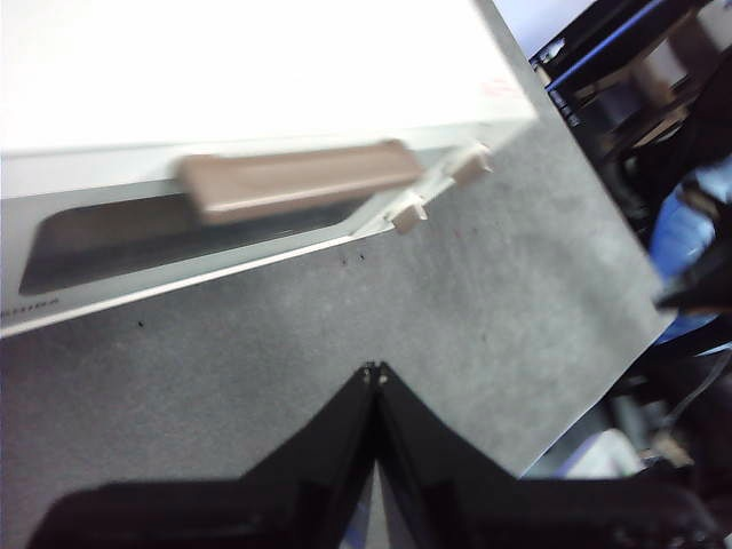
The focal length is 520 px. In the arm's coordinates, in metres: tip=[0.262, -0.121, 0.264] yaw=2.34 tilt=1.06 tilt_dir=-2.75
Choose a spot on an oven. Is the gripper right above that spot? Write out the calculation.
Oven: pixel (230, 69)
Where the gripper would land: (133, 531)
Gap right in the image ~ -0.043 m, ignoring height (the point only appears right of the landing spot because of the viewpoint)
Gap up in the image ~ 0.145 m
Image right, in the arm's axes = (cos(yaw), sin(yaw)) = (cos(2.34), sin(2.34)) = (-0.696, 0.718)
Image up, in the arm's axes = (-sin(yaw), cos(yaw)) = (-0.718, -0.696)
Move = gap right * image right + gap up * image up = -0.043 * (-0.696, 0.718) + 0.145 * (-0.718, -0.696) = (-0.074, -0.132) m
New position = tip + move = (0.262, -0.121) + (-0.074, -0.132) = (0.188, -0.253) m
Distance to move = sqrt((-0.074)**2 + (-0.132)**2) = 0.151 m
Lined up (within 0.02 m)? 0.151 >= 0.02, so no
